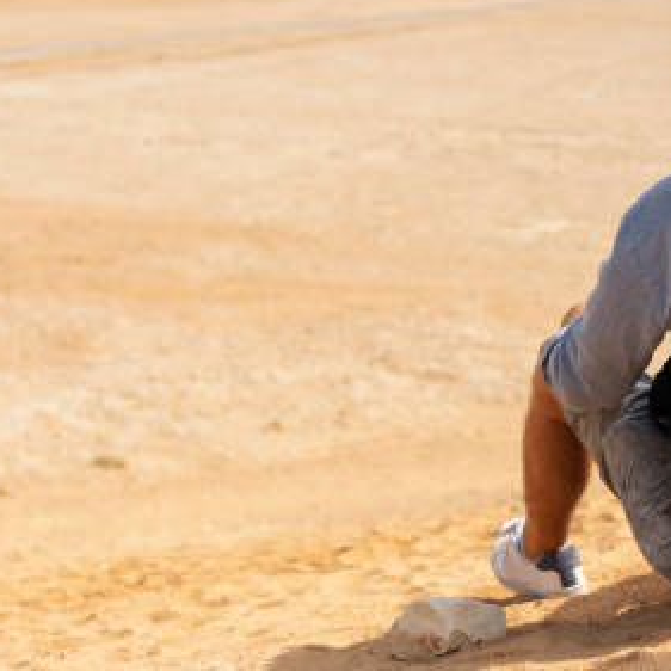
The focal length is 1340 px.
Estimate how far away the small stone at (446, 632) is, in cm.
271.3
